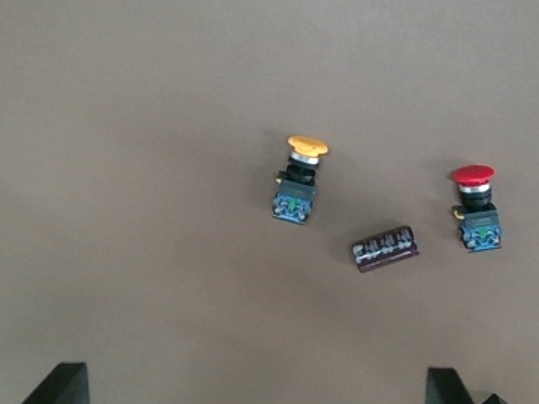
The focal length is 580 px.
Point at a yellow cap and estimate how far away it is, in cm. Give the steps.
Position in the image: (305, 146)
Opposite edges: (289, 142), (326, 151)
Span in the image = sqrt((326 - 289)^2 + (151 - 142)^2) = 38 px
Actual span ≈ 3.6 cm
Depth = focal length * actual span / span in the image = 580 * 3.6 / 38 = 54.9 cm
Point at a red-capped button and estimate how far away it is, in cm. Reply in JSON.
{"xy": [471, 176], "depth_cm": 54.0}
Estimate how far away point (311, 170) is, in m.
0.552
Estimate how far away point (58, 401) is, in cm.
13.1
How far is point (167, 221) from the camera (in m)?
0.593
